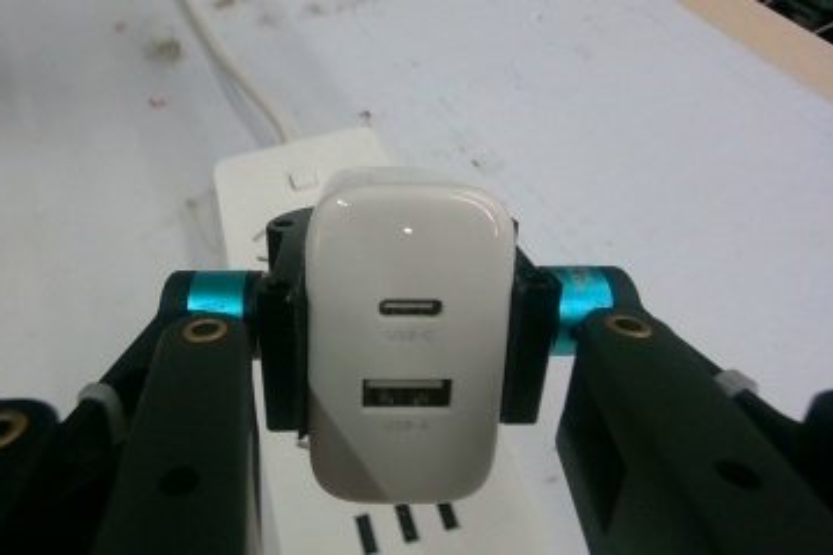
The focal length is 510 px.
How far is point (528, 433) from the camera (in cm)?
21.0
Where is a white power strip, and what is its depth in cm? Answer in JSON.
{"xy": [269, 179], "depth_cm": 25.1}
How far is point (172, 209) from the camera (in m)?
0.284
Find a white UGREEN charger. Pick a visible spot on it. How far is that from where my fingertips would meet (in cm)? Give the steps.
Where the fingertips would meet: at (386, 306), depth ≈ 11.2 cm
White UGREEN charger: at (410, 237), depth ≈ 8.1 cm
Ahead = object depth - fingertip depth = 8.1 - 11.2 = -3.1 cm
Right of the fingertips ≈ 0.1 cm
Down from the fingertips ≈ -1.3 cm
Straight-line distance = sqrt(ahead^2 + right^2 + down^2) = sqrt((-3.1)^2 + 0.1^2 + (-1.3)^2) = 3.4 cm
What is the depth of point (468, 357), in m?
0.084
